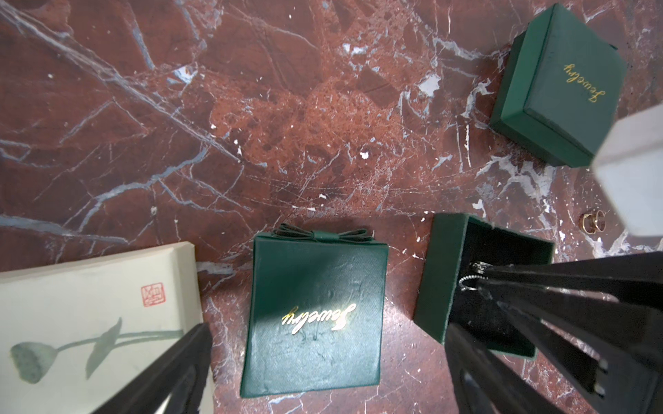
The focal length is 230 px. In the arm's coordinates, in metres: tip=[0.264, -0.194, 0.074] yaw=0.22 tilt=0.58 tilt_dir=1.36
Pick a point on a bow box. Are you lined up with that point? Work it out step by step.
Bow box: pixel (312, 315)
Spot straight below the gripper: (310, 301)
Error right in the picture ≈ 0.001 m
Error up in the picture ≈ -0.007 m
Picture right, in the arm's axes = (cos(yaw), sin(yaw)) = (cos(0.22), sin(0.22)) = (0.976, 0.218)
Picture up, in the arm's axes = (-sin(yaw), cos(yaw)) = (-0.218, 0.976)
Move = error right * picture right + error up * picture up = 0.001 * (0.976, 0.218) + (-0.007) * (-0.218, 0.976) = (0.003, -0.007) m
Goal = tip + move = (0.264, -0.194) + (0.003, -0.007) = (0.267, -0.201) m
Distance to move = sqrt(0.003^2 + (-0.007)^2) = 0.008 m
Lined up (within 0.02 m)? 0.008 < 0.02, so yes
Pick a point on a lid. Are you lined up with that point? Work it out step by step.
Lid: pixel (559, 82)
Spot straight below the gripper: (310, 301)
Error right in the picture ≈ 0.179 m
Error up in the picture ≈ 0.138 m
Picture right, in the arm's axes = (cos(yaw), sin(yaw)) = (cos(0.22), sin(0.22)) = (0.976, 0.218)
Picture up, in the arm's axes = (-sin(yaw), cos(yaw)) = (-0.218, 0.976)
Move = error right * picture right + error up * picture up = 0.179 * (0.976, 0.218) + 0.138 * (-0.218, 0.976) = (0.145, 0.174) m
Goal = tip + move = (0.264, -0.194) + (0.145, 0.174) = (0.409, -0.020) m
Distance to move = sqrt(0.145^2 + 0.174^2) = 0.226 m
Lined up (within 0.02 m)? 0.226 >= 0.02, so no
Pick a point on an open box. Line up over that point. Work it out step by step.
Open box: pixel (439, 272)
Spot straight below the gripper: (310, 301)
Error right in the picture ≈ 0.093 m
Error up in the picture ≈ 0.011 m
Picture right, in the arm's axes = (cos(yaw), sin(yaw)) = (cos(0.22), sin(0.22)) = (0.976, 0.218)
Picture up, in the arm's axes = (-sin(yaw), cos(yaw)) = (-0.218, 0.976)
Move = error right * picture right + error up * picture up = 0.093 * (0.976, 0.218) + 0.011 * (-0.218, 0.976) = (0.088, 0.031) m
Goal = tip + move = (0.264, -0.194) + (0.088, 0.031) = (0.352, -0.163) m
Distance to move = sqrt(0.088^2 + 0.031^2) = 0.093 m
Already lined up (within 0.02 m)? 0.093 >= 0.02, so no
